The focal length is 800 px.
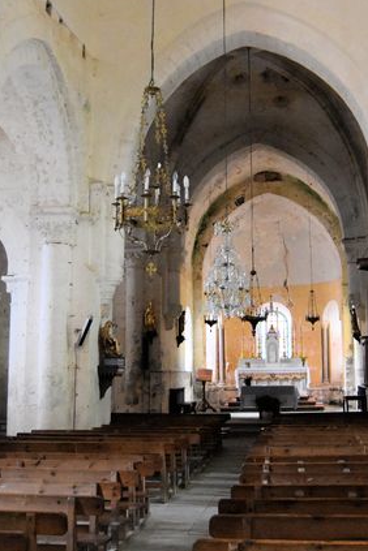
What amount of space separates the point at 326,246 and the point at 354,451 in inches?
890

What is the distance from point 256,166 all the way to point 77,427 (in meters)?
15.6

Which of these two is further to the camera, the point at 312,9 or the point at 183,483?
the point at 312,9

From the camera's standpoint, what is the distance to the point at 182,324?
23092mm

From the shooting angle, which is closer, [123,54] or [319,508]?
[319,508]

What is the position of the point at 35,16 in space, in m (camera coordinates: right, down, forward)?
(-2.07, -3.62, 10.94)

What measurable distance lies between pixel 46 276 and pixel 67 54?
3529 millimetres

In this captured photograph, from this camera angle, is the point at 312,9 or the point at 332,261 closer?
the point at 312,9

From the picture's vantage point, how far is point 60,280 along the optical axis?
12806mm

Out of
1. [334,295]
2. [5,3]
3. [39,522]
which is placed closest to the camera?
[39,522]

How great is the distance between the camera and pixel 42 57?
11551mm

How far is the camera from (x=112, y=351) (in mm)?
13614

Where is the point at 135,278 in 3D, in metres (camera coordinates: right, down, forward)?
(-1.25, 0.06, 20.54)

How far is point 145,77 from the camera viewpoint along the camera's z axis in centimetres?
1360

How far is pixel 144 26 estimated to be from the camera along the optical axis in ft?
44.9

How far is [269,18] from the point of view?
1363cm

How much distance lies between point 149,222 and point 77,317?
348cm

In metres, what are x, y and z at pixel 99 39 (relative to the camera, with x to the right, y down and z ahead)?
(-1.45, -4.07, 13.50)

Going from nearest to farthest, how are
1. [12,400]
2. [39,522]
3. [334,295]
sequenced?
[39,522] → [12,400] → [334,295]

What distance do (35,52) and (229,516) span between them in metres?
9.03

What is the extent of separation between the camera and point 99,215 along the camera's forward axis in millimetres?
13420

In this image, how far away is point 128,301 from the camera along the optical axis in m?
20.5

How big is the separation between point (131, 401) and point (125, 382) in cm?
52
